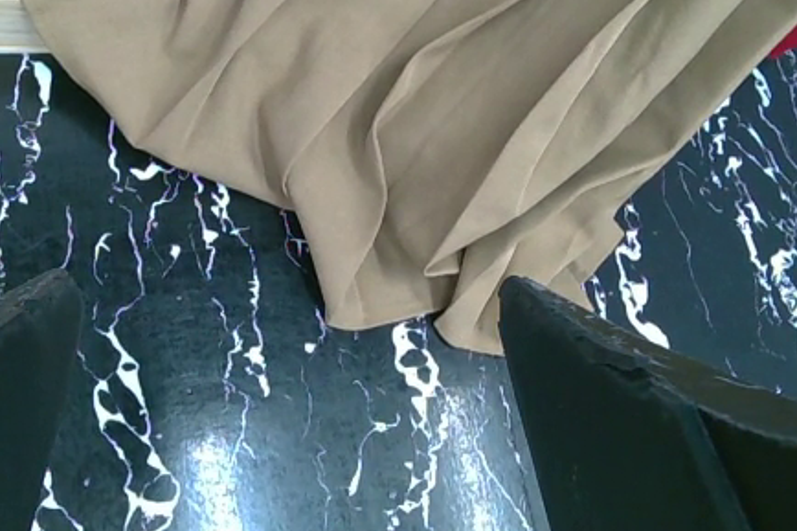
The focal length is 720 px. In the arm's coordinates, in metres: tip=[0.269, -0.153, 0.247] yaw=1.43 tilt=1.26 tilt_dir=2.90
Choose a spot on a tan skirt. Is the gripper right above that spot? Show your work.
Tan skirt: at (425, 0)
Spot straight below the gripper: (160, 406)
Gap right in the picture ≈ 0.112 m
Gap up in the picture ≈ 0.203 m
Picture right, in the arm's axes = (cos(yaw), sin(yaw)) = (cos(1.43), sin(1.43)) = (0.140, 0.990)
Picture up, in the arm's axes = (-sin(yaw), cos(yaw)) = (-0.990, 0.140)
Move = gap right × picture right + gap up × picture up = 0.112 × (0.140, 0.990) + 0.203 × (-0.990, 0.140) = (-0.185, 0.139) m
New position = tip + move = (0.269, -0.153) + (-0.185, 0.139) = (0.084, -0.014) m
Length of the move = √((-0.185)² + 0.139²) = 0.231 m
Lined up (within 0.02 m)? 0.231 ≥ 0.02, so no
